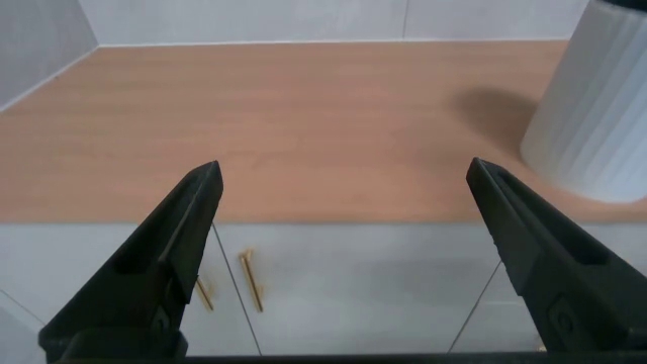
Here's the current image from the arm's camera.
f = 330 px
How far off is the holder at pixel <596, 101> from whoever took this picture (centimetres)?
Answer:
Approx. 35.0 cm
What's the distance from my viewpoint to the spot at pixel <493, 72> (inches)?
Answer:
Approx. 27.1 in
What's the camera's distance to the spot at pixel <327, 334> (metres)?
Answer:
Approx. 0.677 m
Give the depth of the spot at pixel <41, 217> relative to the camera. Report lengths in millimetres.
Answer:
Approx. 395 mm
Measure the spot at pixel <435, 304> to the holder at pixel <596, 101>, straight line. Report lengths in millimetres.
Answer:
Approx. 391 mm
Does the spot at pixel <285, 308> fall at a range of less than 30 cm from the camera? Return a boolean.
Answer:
False
